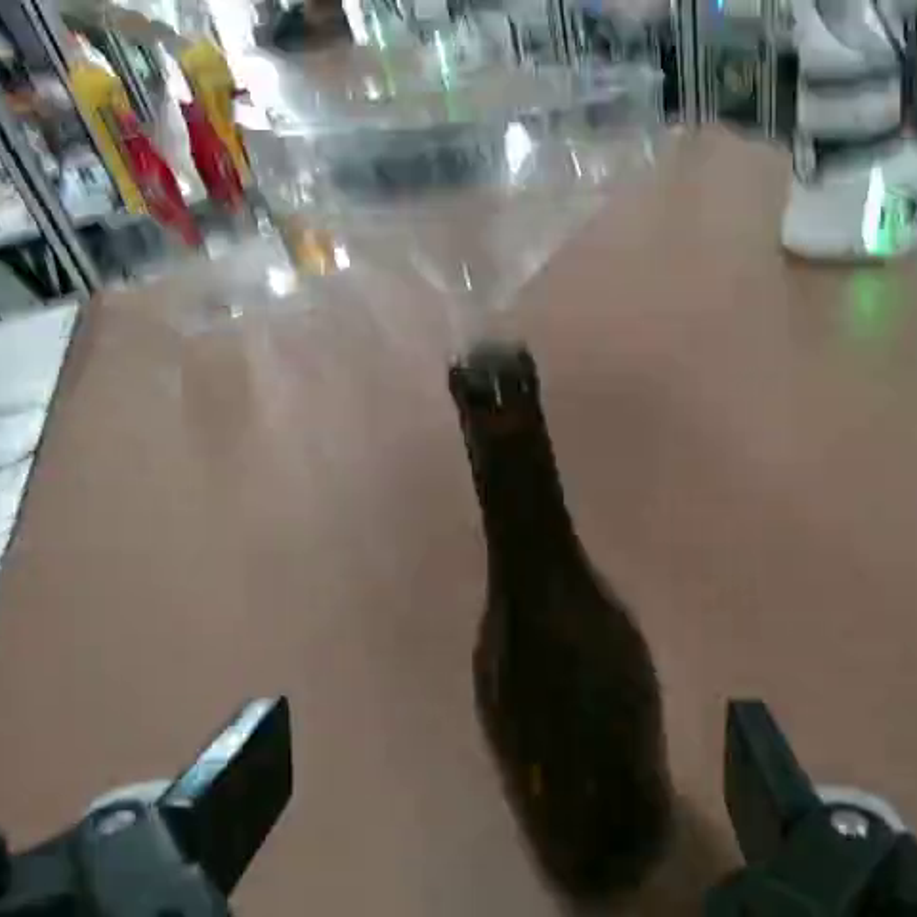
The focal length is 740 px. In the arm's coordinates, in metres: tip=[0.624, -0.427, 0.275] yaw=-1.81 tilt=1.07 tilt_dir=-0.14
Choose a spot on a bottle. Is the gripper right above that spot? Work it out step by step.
Bottle: at (558, 669)
Spot straight below the gripper: below the image
Error right in the image ≈ -0.008 m
Error up in the image ≈ 0.093 m
Image right, in the arm's axes = (cos(yaw), sin(yaw)) = (cos(-1.81), sin(-1.81)) = (-0.237, -0.972)
Image up, in the arm's axes = (-sin(yaw), cos(yaw)) = (0.972, -0.237)
Move = error right × image right + error up × image up = -0.008 × (-0.237, -0.972) + 0.093 × (0.972, -0.237) = (0.092, -0.014) m
Goal = tip + move = (0.624, -0.427) + (0.092, -0.014) = (0.716, -0.441) m
Distance to move = √(0.092² + (-0.014)²) = 0.093 m
Lined up (within 0.02 m)? 0.093 ≥ 0.02, so no
